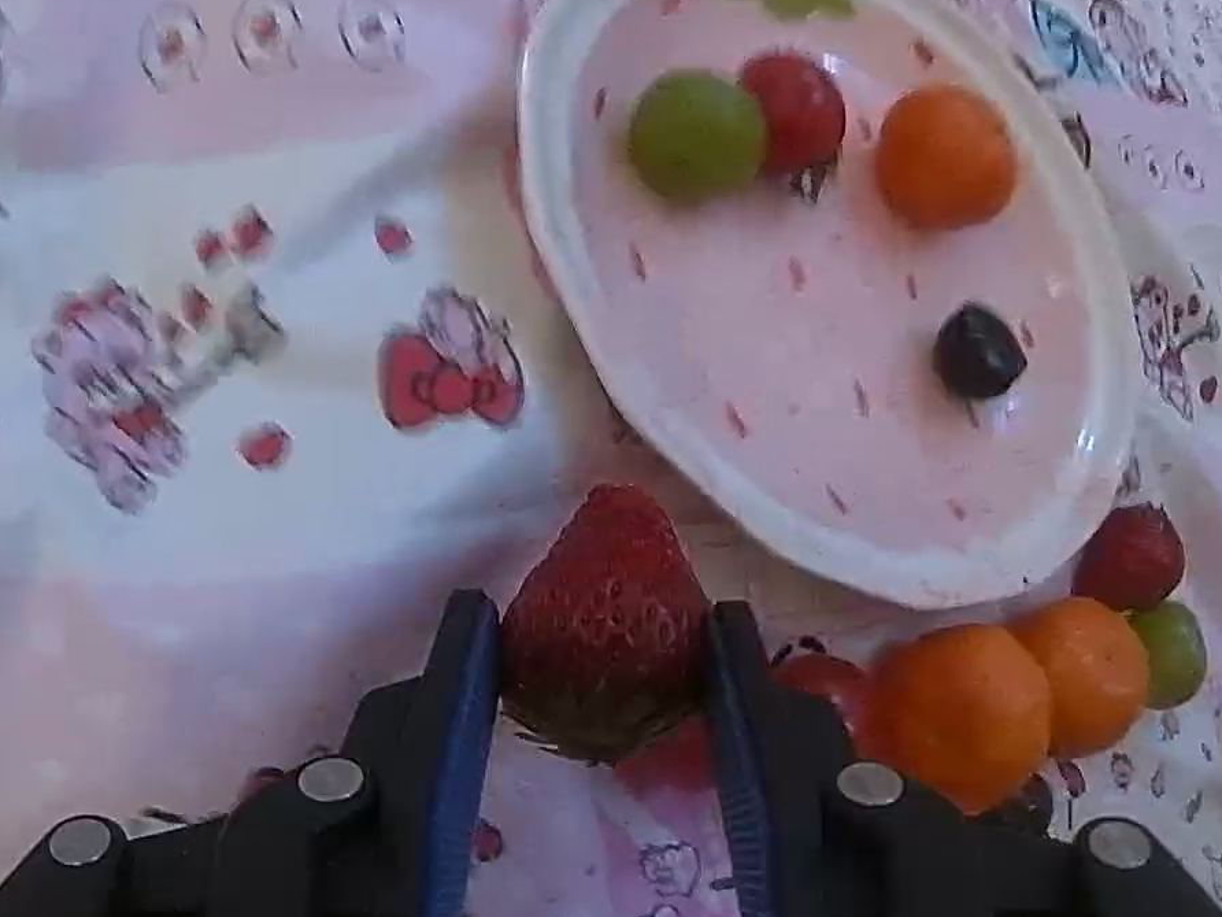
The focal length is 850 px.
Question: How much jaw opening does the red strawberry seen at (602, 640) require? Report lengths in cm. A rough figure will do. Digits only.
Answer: 3

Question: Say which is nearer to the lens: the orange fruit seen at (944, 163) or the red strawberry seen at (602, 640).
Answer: red strawberry

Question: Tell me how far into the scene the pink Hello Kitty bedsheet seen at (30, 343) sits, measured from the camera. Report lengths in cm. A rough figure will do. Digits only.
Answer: 13

